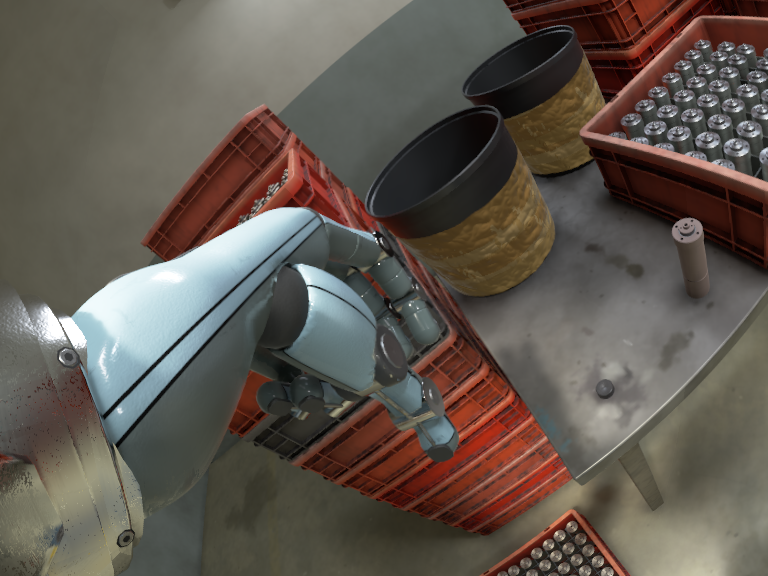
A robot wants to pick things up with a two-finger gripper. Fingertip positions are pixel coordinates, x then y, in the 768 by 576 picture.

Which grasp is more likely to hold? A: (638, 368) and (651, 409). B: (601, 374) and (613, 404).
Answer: B

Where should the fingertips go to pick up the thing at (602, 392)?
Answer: [[590, 399], [621, 380]]

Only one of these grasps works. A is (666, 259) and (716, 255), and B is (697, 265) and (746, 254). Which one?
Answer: A

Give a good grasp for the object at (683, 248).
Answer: [[666, 251], [714, 241]]

